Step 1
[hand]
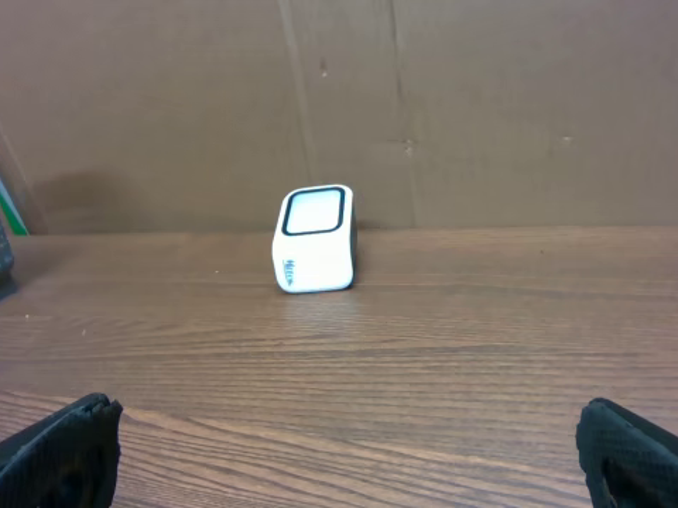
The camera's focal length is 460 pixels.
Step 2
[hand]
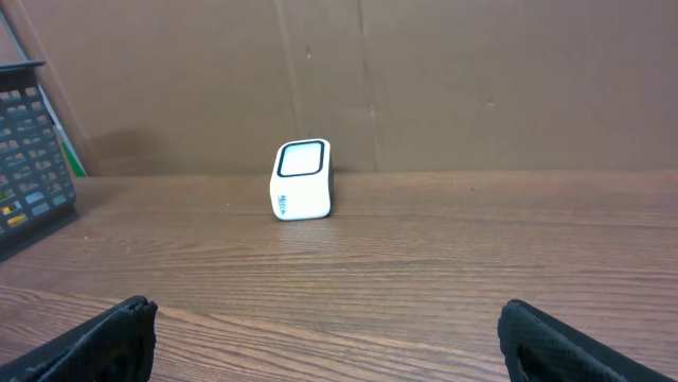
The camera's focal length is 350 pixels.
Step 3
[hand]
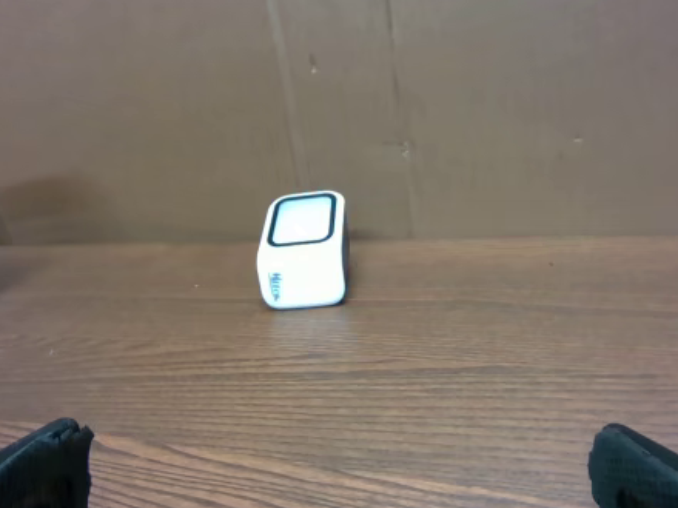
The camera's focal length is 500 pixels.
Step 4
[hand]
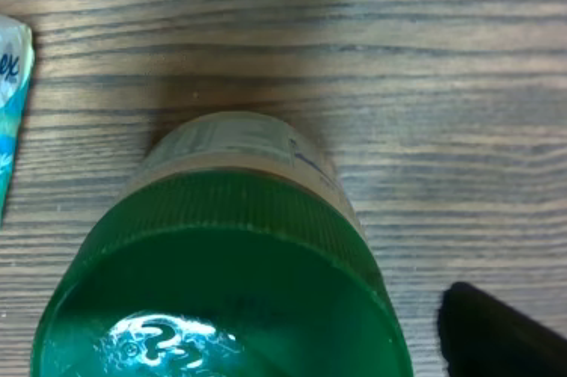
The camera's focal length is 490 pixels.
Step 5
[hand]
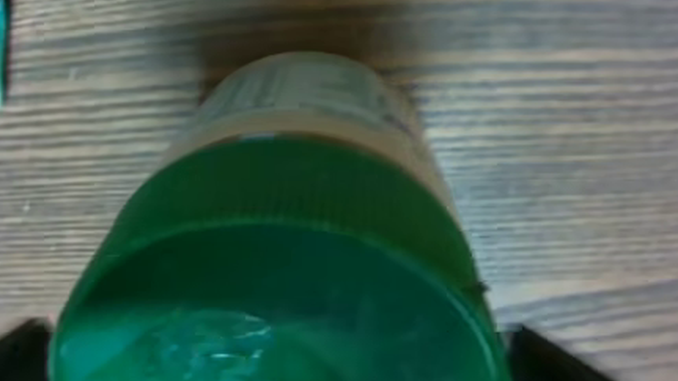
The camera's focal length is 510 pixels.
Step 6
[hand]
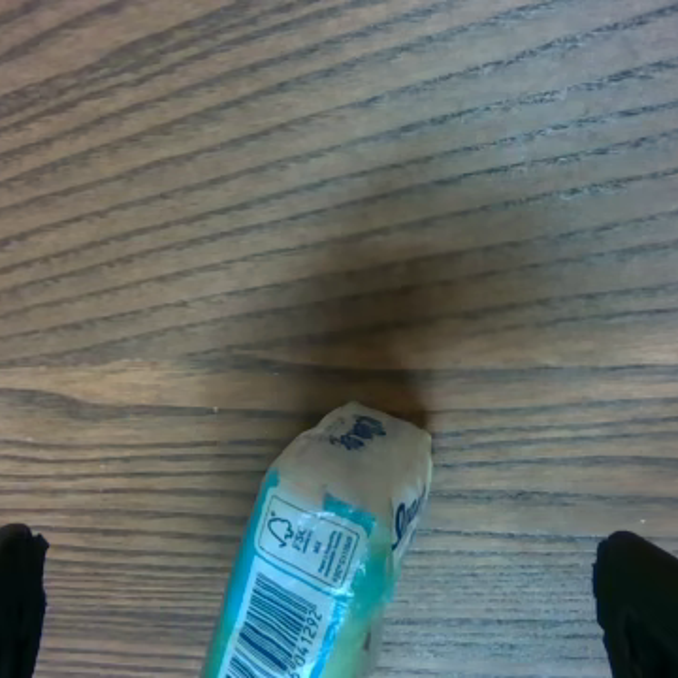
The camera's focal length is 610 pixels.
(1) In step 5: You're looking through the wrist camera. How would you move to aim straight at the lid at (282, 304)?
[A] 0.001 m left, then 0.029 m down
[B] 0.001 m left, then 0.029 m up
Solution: [B] 0.001 m left, then 0.029 m up
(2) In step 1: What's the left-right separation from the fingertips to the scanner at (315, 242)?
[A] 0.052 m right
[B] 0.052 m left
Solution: [B] 0.052 m left
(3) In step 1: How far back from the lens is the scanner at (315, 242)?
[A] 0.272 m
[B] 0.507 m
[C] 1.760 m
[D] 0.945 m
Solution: [B] 0.507 m
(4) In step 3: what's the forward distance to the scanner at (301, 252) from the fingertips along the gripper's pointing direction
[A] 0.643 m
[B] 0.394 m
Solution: [B] 0.394 m
